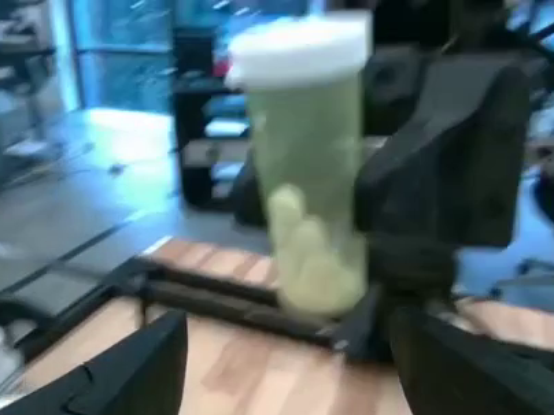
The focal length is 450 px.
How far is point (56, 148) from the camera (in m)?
4.190
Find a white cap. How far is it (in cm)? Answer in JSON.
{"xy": [309, 49], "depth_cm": 7.6}
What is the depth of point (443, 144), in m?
0.117
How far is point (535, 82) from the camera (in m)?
0.129
